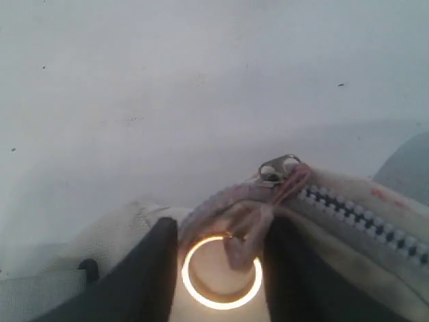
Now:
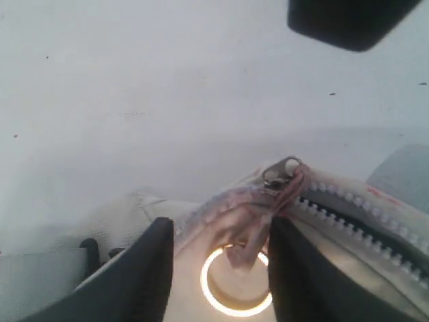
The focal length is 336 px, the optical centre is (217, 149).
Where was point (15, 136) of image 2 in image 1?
[13, 149]
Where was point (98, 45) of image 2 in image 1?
[94, 52]
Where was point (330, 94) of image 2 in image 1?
[338, 85]
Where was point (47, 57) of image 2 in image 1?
[44, 67]
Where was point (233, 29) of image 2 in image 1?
[231, 25]
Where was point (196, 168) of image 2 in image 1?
[198, 172]
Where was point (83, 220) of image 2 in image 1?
[82, 233]
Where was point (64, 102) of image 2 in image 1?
[61, 112]
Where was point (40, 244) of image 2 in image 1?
[39, 261]
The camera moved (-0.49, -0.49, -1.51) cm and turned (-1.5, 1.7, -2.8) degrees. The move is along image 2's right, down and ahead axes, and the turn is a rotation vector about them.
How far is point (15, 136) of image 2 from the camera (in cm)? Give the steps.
In image 1: (13, 149)
Lens distortion: small
Corrected for the turn = (13, 149) rotated by (1.5, -1.7, 2.8) degrees = (-1, 130)
Parallax in x = -1 - 15 = -16 px
Pixels from centre = -1 - 217 = -218 px
Depth = (focal length × move right - pixels from centre × move ahead) / parallax = (336 × (-0.49) - (-218) × (-1.51)) / (-16) = (-164.64 - 329.18) / (-16) = -493.82 / (-16) = 30.9 cm
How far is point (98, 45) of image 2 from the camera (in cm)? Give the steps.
In image 1: (94, 52)
Lens distortion: small
Corrected for the turn = (94, 52) rotated by (1.5, -1.7, 2.8) degrees = (87, 35)
Parallax in x = 87 - 98 = -11 px
Pixels from centre = 87 - 217 = -130 px
Depth = (focal length × move right - pixels from centre × move ahead) / parallax = (336 × (-0.49) - (-130) × (-1.51)) / (-11) = (-164.64 - 196.3) / (-11) = -360.94 / (-11) = 32.8 cm
